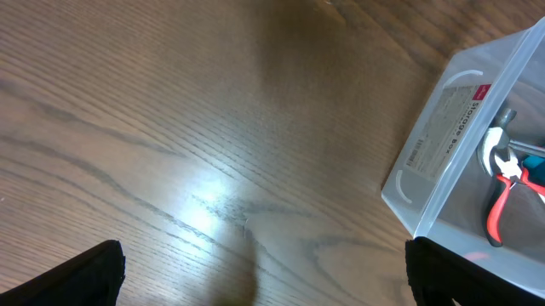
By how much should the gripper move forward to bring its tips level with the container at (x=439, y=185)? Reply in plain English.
Estimated 9.1 cm.
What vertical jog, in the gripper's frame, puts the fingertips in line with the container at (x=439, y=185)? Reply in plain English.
Go 3.2 cm down.
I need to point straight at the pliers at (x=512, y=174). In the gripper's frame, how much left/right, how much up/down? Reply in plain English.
You'd move 24.1 cm to the right and 6.8 cm down.
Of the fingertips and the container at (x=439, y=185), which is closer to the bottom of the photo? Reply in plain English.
The fingertips are closer to the bottom edge than the container at (x=439, y=185).
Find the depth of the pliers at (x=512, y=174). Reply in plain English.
That's 27.6 cm.
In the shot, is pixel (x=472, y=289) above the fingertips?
No.
